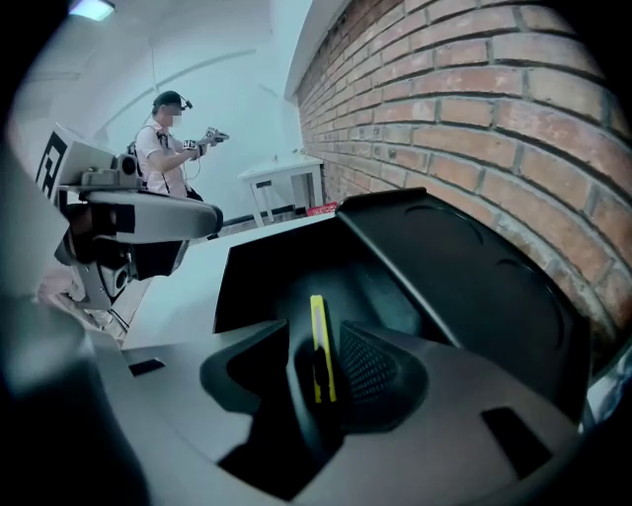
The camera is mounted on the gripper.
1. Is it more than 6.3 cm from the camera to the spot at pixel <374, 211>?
yes
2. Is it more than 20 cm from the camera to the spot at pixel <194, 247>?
yes
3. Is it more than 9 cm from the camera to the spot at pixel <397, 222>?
yes
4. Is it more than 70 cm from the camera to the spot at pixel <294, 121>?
yes
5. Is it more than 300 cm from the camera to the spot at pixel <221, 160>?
no
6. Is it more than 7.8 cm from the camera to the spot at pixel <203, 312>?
yes
